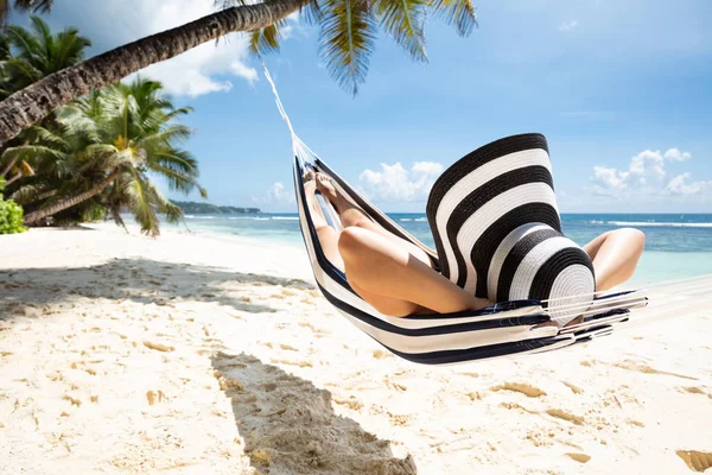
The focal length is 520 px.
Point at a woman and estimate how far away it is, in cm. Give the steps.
Pixel: (414, 268)
Edges: (324, 249), (630, 276)
Apparent size = √((630 − 324)² + (276 − 249)²) = 307 px
Physical size ≈ 80.7 cm
Distance from the camera = focal length × physical size / apparent size = 520 × 80.7 / 307 = 136.7 cm
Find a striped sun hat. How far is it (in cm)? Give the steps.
Pixel: (506, 227)
Edges: (465, 156), (560, 312)
Apparent size = √((560 − 465)² + (312 − 156)²) = 183 px
Physical size ≈ 47.9 cm
Distance from the camera = focal length × physical size / apparent size = 520 × 47.9 / 183 = 136.1 cm
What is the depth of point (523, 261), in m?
1.291
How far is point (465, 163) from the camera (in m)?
1.362
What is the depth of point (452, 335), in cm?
134.6
